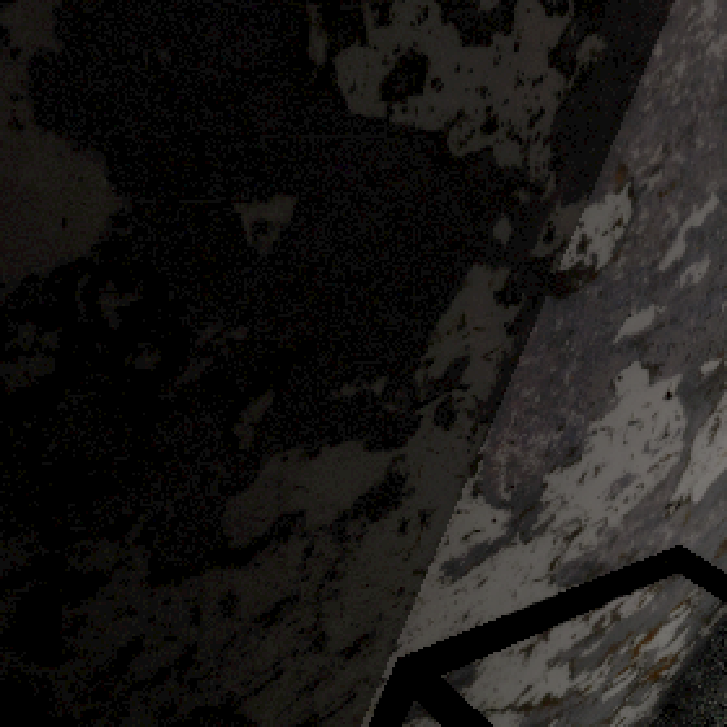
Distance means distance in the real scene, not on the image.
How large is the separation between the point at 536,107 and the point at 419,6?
1082 millimetres

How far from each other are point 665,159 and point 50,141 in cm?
415

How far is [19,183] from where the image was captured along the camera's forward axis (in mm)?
2945

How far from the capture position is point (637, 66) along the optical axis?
17.1 feet

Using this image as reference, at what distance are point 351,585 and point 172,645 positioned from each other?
1519mm

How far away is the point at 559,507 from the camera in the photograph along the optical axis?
7.52m

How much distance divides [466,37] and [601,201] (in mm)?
1781

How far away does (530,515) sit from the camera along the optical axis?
7.21 metres

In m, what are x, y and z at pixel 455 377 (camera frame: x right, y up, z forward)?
(0.53, -0.13, 5.45)

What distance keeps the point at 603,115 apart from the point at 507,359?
1.47 metres

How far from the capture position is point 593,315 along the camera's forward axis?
20.5ft

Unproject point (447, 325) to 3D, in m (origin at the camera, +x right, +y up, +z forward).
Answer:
(0.45, 0.18, 5.13)

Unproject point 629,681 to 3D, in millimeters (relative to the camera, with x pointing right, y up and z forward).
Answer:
(3805, -4697, 12347)

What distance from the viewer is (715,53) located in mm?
5698

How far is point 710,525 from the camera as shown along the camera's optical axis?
10.8 metres

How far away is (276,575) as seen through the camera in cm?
511

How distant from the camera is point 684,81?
561cm

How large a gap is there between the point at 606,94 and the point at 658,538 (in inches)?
237
